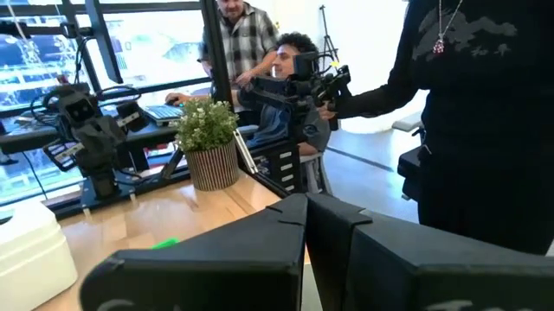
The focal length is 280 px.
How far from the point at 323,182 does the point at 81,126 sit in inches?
49.17

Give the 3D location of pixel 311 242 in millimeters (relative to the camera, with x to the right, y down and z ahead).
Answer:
(10, 27, 90)

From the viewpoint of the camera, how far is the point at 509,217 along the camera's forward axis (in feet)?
2.280

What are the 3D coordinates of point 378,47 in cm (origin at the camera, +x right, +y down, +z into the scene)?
(101.9, -113.0, 286.5)

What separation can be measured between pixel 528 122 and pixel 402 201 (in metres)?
1.411

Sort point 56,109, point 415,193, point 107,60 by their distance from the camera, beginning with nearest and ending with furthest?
point 56,109 < point 107,60 < point 415,193

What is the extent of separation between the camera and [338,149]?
284.2 cm

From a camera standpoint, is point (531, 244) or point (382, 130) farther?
point (382, 130)

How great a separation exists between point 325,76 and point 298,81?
0.095 meters

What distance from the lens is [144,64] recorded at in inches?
116.26

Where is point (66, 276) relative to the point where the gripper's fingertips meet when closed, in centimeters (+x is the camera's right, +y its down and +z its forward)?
(-34.3, 16.6, 32.3)

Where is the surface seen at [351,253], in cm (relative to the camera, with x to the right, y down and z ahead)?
(1.6, 2.1, 6.1)

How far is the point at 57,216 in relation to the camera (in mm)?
652

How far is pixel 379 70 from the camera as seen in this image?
9.645 ft

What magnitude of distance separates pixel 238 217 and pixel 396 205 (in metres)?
1.563

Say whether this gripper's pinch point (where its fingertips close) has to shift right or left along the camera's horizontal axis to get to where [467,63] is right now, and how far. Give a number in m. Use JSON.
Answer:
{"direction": "right", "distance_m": 0.395}

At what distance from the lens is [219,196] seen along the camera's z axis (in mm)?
690

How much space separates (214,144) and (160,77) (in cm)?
275.4

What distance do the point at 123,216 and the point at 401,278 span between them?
2.383 feet

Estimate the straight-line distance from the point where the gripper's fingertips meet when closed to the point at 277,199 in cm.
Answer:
54.6

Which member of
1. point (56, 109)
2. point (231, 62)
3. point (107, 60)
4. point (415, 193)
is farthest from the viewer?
point (231, 62)

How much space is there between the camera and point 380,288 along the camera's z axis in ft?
0.155

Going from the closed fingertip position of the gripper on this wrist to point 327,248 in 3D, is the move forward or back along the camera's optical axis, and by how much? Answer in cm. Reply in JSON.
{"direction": "back", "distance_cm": 3.3}

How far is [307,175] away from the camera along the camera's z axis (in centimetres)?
134.3

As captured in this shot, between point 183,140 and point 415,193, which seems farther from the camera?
point 415,193

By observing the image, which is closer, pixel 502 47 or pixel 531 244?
pixel 502 47

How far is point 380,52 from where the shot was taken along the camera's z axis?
9.419 feet
